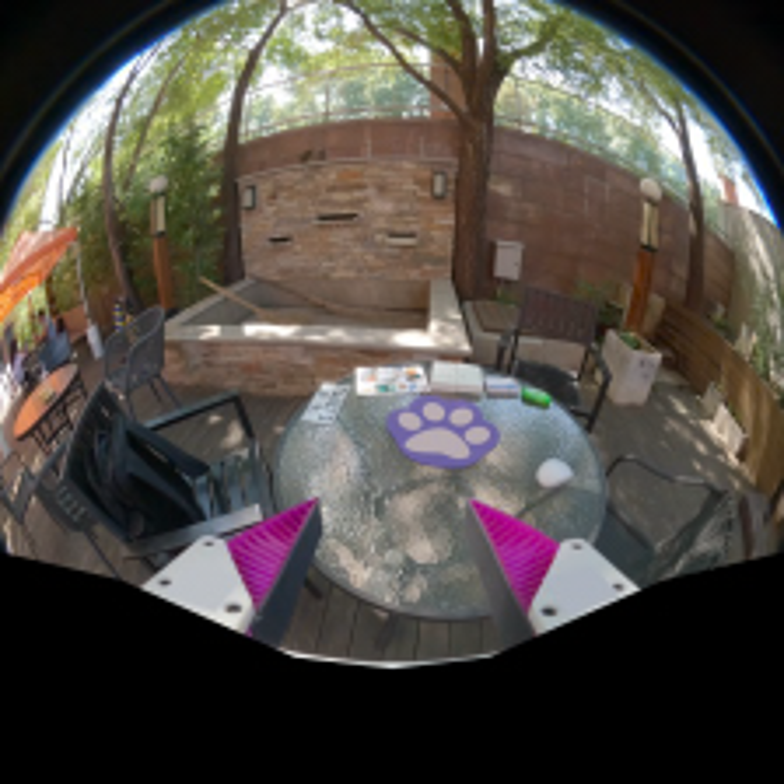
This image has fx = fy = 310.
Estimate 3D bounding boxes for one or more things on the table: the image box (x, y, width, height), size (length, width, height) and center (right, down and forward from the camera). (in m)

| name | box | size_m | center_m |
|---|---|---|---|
| white computer mouse | [536, 458, 38, 28] | [0.083, 0.046, 0.035] | [0.347, 0.181, 0.577] |

